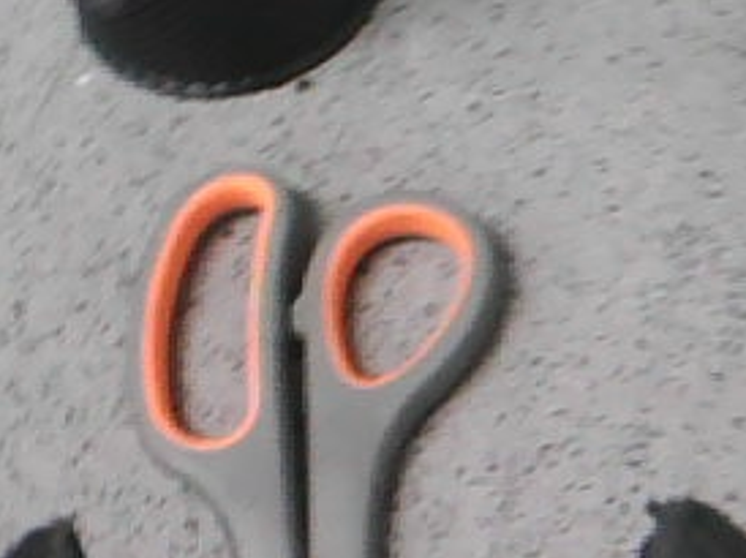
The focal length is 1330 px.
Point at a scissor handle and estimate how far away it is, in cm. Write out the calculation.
Position in the image: (366, 415)
Endpoints: (310, 528), (441, 202)
Size in pixels = sqrt((441 - 310)**2 + (528 - 202)**2) = 351 px
True size ~ 7.3 cm
Depth = focal length * true size / size in pixels = 1330 * 7.3 / 351 = 27.7 cm
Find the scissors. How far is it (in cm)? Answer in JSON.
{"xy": [298, 483], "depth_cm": 25.6}
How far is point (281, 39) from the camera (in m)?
0.315
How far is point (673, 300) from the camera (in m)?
0.271
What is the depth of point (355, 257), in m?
0.282
